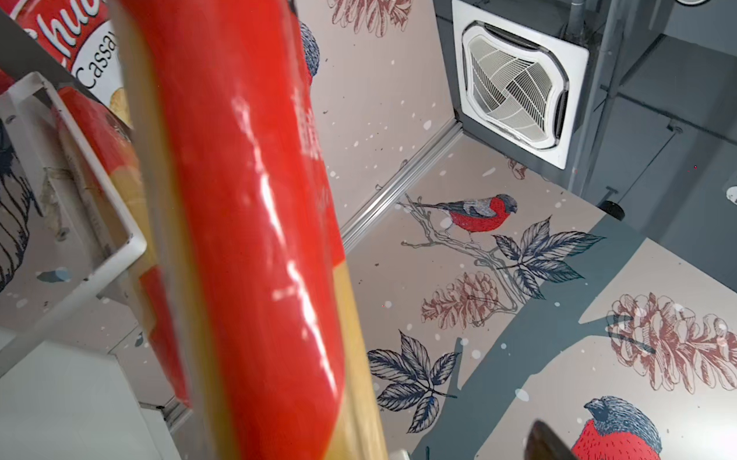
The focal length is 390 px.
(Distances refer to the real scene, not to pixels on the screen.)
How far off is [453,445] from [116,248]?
681 millimetres

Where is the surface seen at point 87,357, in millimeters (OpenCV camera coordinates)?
(-324, 137, 478)

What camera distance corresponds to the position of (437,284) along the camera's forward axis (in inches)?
33.97

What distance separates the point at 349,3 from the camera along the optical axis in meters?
0.676

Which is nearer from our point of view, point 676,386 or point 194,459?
point 676,386

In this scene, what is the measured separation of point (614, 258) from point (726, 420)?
0.956 feet

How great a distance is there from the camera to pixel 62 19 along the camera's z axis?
345 millimetres

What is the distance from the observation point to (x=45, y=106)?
295mm

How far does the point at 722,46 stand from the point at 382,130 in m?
1.821

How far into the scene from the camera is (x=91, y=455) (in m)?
0.378

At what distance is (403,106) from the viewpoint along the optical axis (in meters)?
0.891

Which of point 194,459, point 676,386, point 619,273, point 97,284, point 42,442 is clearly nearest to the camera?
point 97,284

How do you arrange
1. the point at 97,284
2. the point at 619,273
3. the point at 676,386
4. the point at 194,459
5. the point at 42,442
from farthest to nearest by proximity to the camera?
1. the point at 194,459
2. the point at 619,273
3. the point at 676,386
4. the point at 42,442
5. the point at 97,284

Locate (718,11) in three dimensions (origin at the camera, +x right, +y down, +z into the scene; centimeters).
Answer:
(150.1, -87.7, 157.8)

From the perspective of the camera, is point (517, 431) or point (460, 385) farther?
point (460, 385)

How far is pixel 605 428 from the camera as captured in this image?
0.666 metres

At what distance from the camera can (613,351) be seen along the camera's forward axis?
70.8cm

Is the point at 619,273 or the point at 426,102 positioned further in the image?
the point at 426,102

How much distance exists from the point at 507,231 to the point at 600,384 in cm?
32.4

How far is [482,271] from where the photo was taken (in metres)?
0.843

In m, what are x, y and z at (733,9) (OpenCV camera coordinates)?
(1.528, -0.862, 1.534)

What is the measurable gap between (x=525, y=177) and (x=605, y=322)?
1.121 ft

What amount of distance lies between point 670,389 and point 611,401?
0.098m
